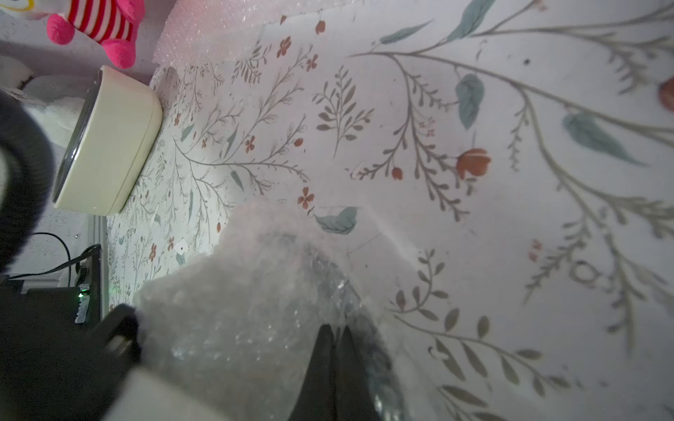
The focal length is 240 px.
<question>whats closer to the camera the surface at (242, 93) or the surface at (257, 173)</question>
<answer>The surface at (257, 173).</answer>
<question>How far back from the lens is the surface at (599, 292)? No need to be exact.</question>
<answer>7 cm.</answer>
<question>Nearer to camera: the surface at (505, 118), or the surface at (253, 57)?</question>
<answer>The surface at (505, 118).</answer>
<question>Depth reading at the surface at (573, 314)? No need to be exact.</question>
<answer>7 cm.</answer>
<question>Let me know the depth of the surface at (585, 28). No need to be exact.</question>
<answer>8 cm.</answer>
